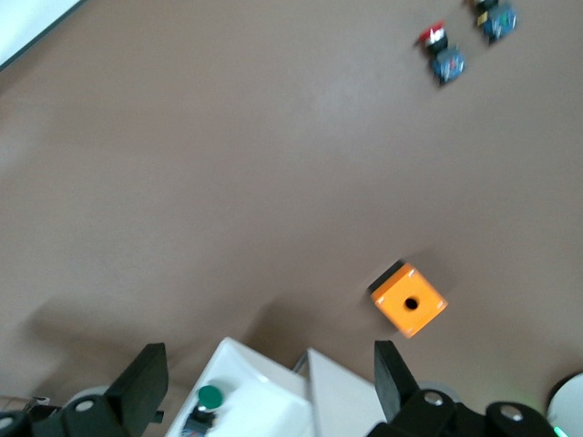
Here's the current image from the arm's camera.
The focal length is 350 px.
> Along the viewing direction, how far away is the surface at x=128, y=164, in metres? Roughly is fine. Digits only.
0.55
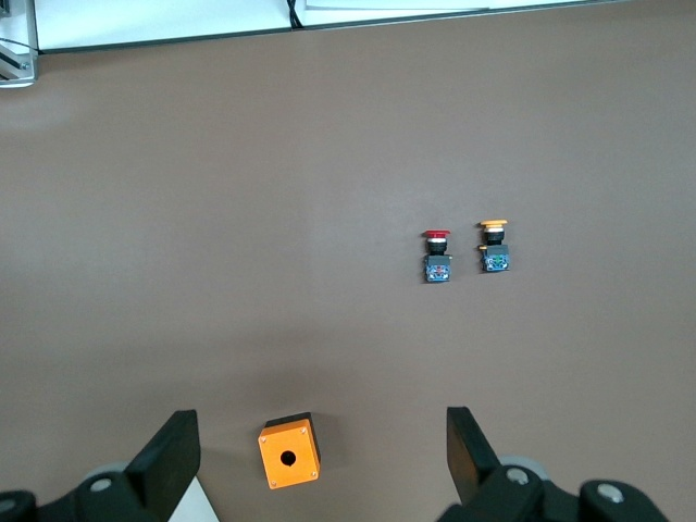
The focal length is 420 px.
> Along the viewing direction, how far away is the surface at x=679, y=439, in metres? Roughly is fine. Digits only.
0.66
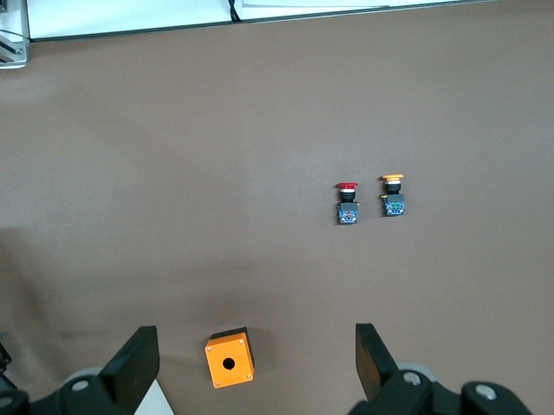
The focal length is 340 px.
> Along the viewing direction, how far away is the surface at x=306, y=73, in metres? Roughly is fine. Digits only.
0.65
